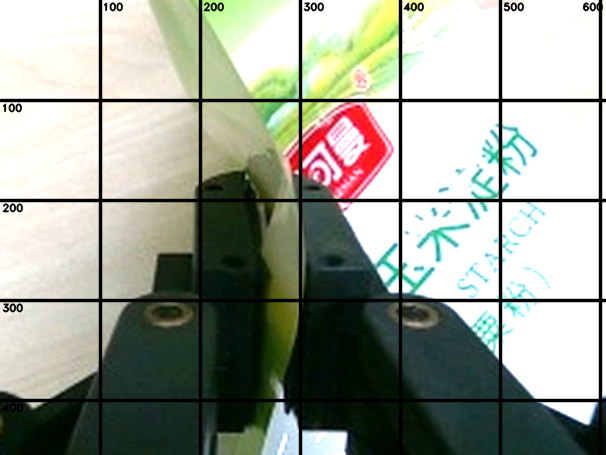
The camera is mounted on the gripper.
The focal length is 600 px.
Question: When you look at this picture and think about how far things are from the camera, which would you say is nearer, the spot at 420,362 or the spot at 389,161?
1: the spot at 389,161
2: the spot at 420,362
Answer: 2

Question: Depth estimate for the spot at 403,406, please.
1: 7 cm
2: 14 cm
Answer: 1

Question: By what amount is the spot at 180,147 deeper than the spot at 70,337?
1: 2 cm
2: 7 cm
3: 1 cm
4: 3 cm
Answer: 4

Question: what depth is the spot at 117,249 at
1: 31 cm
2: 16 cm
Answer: 2

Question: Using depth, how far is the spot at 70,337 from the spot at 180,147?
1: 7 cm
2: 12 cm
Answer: 1

